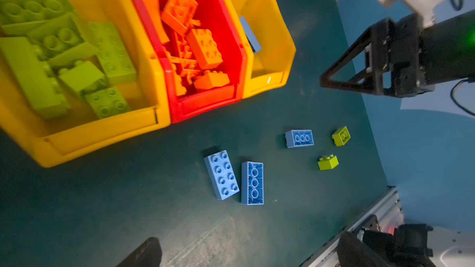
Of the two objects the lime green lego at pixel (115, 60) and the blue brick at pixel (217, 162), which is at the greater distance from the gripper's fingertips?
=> The lime green lego
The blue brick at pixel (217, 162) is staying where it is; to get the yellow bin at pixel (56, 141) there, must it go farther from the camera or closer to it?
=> Farther
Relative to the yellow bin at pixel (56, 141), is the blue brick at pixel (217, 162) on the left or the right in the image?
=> Right
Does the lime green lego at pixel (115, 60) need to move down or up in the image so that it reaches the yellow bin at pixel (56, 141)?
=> Down
